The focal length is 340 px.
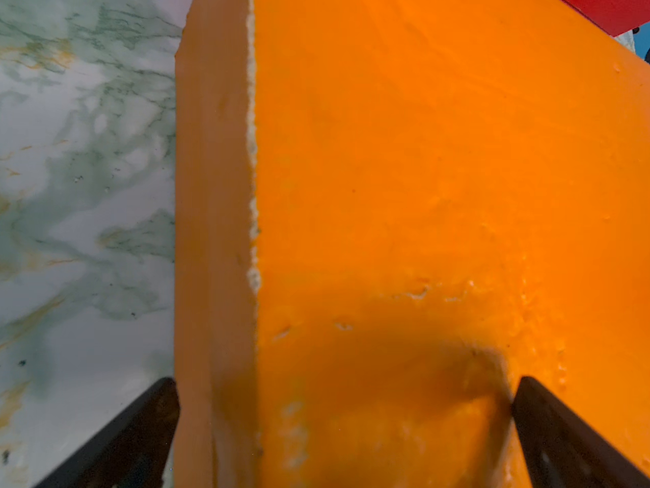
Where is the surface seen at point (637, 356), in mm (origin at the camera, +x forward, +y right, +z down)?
(147, 134, 44)

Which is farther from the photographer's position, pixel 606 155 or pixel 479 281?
pixel 606 155

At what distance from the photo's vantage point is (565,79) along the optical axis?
139 mm

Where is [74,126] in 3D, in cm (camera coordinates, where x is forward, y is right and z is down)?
(14.5, -10.6, -4.7)

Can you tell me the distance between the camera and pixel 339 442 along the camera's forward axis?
79 millimetres

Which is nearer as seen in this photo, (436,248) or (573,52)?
(436,248)

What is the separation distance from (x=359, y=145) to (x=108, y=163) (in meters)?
0.126

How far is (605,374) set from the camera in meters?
0.133

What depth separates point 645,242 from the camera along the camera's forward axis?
164mm

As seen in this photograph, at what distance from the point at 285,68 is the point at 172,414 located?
92mm

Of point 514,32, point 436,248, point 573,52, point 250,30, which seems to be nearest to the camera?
point 250,30

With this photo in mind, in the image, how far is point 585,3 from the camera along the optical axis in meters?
0.224

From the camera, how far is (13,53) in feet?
0.443

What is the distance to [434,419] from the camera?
0.092m

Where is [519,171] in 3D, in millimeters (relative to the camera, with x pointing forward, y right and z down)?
(115, 68, -24)

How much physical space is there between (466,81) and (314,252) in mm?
74

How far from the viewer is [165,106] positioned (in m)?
0.163

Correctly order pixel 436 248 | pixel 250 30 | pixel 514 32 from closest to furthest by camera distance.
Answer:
pixel 250 30 < pixel 436 248 < pixel 514 32

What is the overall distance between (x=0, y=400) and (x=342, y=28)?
0.169 meters

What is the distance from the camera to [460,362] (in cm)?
9.7

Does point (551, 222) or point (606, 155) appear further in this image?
point (606, 155)

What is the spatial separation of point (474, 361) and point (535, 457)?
0.076 feet

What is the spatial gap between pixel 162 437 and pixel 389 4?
12.5cm
